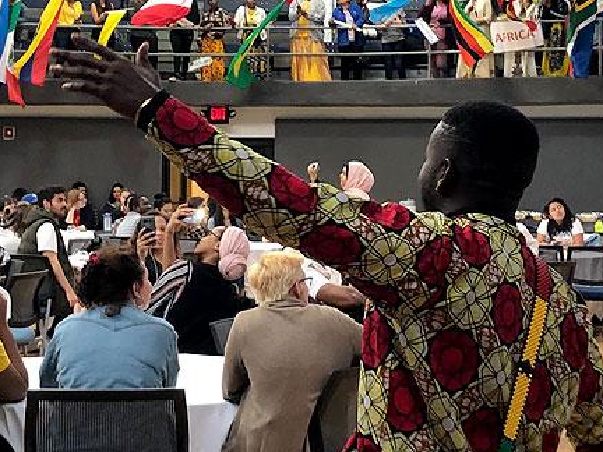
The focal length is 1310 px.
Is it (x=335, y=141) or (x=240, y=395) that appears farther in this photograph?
(x=335, y=141)

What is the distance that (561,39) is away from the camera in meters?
16.3

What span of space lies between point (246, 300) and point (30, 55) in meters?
10.0

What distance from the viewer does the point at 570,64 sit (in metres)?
15.6

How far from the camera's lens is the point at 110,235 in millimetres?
13057

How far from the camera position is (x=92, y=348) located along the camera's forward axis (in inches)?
182

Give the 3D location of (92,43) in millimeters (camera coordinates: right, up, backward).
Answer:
(-301, 263, -1895)

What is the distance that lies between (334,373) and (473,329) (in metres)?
2.82

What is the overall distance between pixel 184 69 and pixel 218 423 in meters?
14.3

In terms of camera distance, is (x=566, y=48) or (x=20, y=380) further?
(x=566, y=48)

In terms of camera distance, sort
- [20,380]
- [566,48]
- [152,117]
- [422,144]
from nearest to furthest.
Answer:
[152,117]
[20,380]
[566,48]
[422,144]

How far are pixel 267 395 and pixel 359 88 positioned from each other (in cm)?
1286

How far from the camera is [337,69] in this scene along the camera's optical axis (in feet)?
59.4

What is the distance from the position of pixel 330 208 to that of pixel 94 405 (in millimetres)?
2550

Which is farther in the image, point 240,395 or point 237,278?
point 237,278

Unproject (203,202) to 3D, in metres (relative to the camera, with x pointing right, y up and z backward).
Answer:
(-1.00, 0.24, -13.44)

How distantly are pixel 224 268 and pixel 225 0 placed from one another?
16.2 m

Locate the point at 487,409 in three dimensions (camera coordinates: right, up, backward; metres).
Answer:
(0.27, -0.27, -1.92)

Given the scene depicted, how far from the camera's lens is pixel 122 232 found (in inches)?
506

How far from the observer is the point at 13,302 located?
8.82 m

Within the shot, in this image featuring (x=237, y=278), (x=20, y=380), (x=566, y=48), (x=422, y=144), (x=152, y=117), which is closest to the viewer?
(x=152, y=117)

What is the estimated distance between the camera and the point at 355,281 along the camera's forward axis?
182cm

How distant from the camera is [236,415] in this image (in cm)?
481
